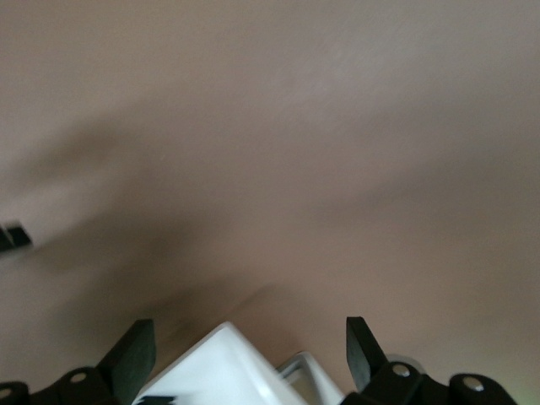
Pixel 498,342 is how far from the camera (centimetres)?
Approximately 41.3 cm.

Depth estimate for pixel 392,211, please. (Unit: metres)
It's about 0.367 m away.

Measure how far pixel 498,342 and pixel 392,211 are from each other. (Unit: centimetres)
Just about 23.2 cm.

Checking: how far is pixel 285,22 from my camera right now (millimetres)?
It's about 322 mm away.

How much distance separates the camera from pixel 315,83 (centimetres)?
Depth: 33.5 cm.

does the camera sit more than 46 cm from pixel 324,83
Nope

